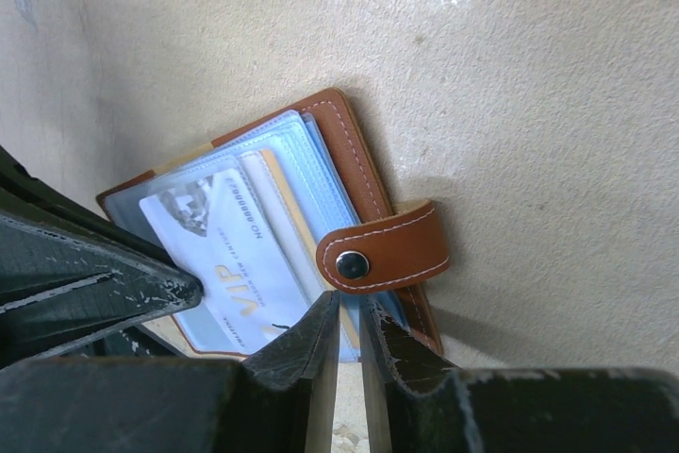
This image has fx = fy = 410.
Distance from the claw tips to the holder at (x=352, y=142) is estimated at 0.058 metres.
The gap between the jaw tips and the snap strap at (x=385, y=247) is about 0.039 metres.
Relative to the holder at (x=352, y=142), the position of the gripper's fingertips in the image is lower.
